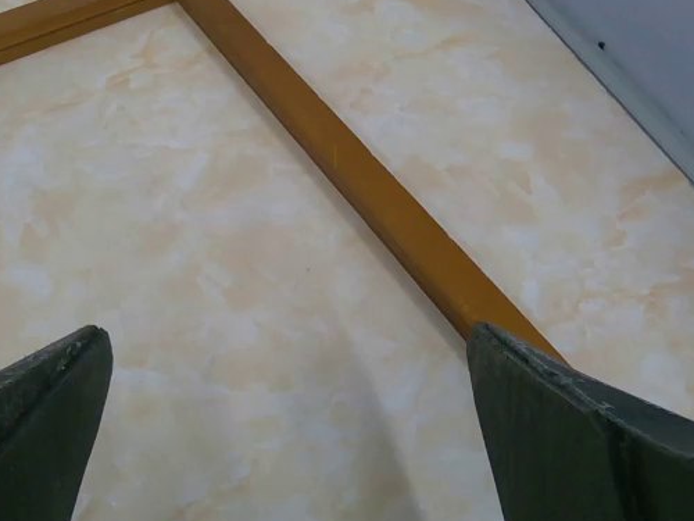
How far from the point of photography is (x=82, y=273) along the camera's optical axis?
249mm

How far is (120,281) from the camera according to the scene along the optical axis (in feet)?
0.810

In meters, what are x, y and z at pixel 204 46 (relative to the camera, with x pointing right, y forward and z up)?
(-0.081, 0.335, 0.121)

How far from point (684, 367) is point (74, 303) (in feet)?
0.794

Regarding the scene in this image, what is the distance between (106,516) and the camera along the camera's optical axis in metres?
0.196

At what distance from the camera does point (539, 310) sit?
0.248m

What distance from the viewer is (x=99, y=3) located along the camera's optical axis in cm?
33.6

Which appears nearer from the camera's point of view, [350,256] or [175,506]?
[175,506]

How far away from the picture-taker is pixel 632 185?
28.8 cm

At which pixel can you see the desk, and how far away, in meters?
(135, 225), 0.263 meters

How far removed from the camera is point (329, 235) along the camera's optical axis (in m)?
0.265

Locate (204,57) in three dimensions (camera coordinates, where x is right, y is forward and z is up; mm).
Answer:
(-80, 330, 113)

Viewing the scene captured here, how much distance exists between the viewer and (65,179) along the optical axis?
0.277 m

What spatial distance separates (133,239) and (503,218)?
0.165m

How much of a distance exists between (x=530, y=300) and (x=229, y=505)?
0.463 ft

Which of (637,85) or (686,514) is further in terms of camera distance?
(637,85)

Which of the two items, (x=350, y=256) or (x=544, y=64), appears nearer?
(x=350, y=256)

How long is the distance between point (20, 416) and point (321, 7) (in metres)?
0.318
